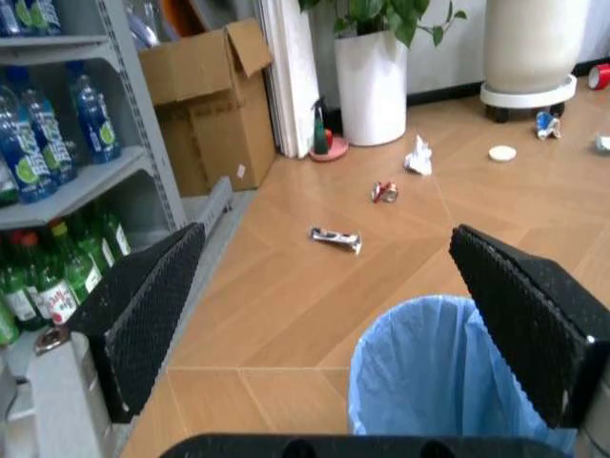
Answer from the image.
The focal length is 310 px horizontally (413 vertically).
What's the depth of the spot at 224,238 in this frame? Around 117.0 centimetres.
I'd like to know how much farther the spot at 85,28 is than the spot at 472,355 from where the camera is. It's 38.3 centimetres farther away.
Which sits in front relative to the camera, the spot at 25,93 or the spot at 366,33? The spot at 25,93 is closest.
